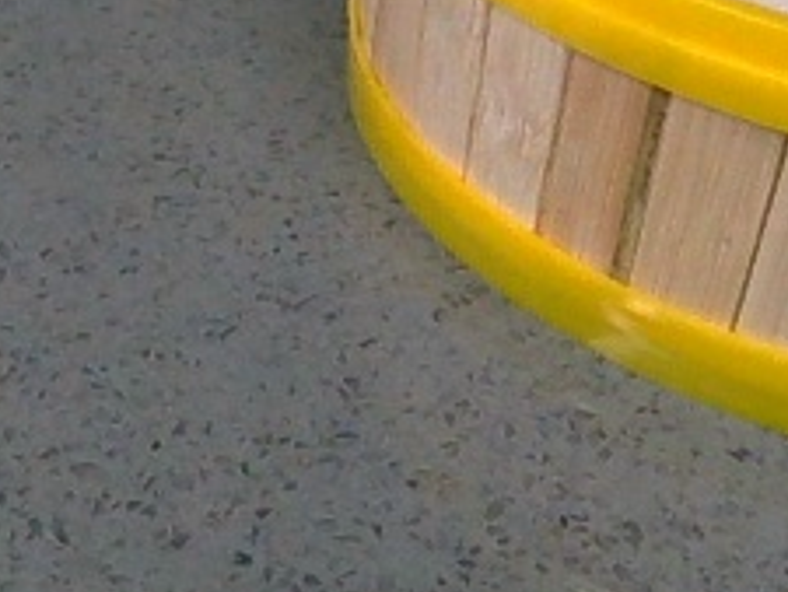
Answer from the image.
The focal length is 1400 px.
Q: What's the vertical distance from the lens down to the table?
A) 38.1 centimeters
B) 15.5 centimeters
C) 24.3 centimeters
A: B)
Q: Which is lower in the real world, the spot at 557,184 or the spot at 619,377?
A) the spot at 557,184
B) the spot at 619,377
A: B)
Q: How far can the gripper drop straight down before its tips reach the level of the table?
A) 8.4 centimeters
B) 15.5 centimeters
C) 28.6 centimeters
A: A)
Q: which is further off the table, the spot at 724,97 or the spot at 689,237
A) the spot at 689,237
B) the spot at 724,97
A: B)
